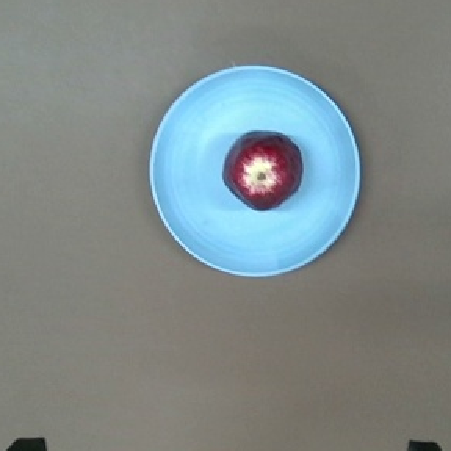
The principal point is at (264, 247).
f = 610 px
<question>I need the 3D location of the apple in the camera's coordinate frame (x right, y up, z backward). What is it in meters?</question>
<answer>(-0.001, 0.065, -0.515)</answer>
